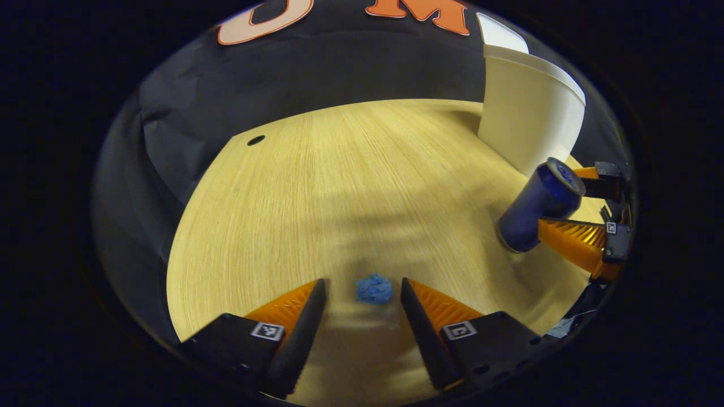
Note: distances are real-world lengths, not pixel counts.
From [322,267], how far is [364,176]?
0.531 feet

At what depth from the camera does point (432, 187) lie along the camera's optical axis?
9.49 inches

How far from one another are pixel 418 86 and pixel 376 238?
0.633m

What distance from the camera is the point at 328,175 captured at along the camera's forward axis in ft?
0.925

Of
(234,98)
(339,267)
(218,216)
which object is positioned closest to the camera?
(339,267)

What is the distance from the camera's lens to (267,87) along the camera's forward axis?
42.5 cm

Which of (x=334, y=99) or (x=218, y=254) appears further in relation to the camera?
(x=334, y=99)

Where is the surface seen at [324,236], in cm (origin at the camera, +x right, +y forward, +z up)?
(-4.3, 20.9, -3.9)

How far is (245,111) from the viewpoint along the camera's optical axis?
472 mm

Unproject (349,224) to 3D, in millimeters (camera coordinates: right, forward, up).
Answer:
(-13, 217, -23)

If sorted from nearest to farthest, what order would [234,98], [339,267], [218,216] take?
[339,267], [218,216], [234,98]

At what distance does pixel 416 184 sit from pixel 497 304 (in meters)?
0.210

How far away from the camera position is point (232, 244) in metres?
0.213

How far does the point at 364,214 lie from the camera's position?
223 mm

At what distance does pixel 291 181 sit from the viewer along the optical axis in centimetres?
28.4

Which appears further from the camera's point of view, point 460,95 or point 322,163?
point 460,95

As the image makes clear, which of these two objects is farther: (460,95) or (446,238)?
(460,95)

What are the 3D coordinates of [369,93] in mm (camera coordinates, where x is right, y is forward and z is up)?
(30, 522, 458)

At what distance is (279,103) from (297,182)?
467mm

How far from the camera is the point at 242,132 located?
0.530 meters

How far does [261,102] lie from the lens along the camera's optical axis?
46.7cm

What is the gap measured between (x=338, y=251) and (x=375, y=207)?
0.078 m
